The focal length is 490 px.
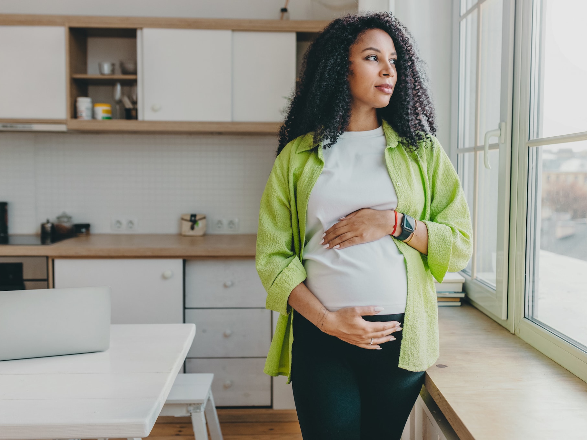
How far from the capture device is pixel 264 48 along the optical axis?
8.28 ft

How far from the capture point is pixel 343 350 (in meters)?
1.18

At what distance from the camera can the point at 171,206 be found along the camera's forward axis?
9.57 feet

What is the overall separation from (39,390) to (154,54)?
1.90 m

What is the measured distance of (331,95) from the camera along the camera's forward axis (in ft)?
4.17

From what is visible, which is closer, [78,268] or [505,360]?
[505,360]

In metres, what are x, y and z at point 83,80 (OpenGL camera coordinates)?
(-1.15, 0.76, -2.69)

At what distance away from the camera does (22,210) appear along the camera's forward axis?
288 centimetres

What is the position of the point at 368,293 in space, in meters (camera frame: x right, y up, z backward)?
(0.18, -0.17, -1.16)

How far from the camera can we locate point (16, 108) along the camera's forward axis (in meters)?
2.52

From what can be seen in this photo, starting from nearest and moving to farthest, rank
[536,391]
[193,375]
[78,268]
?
1. [536,391]
2. [193,375]
3. [78,268]

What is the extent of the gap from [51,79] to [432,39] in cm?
188

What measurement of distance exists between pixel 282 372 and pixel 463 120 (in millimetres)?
1357

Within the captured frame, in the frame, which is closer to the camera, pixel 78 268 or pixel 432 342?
pixel 432 342

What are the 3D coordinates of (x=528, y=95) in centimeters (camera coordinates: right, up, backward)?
(72, 38, -150)

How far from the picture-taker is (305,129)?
4.32ft

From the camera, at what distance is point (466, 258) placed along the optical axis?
1.22m

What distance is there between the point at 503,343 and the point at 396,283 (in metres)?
0.57

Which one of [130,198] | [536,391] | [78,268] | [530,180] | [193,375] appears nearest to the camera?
[536,391]

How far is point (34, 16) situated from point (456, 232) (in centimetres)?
238

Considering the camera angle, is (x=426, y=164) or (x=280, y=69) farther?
(x=280, y=69)

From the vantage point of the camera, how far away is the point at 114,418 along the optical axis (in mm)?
900

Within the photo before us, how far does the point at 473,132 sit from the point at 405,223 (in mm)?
988
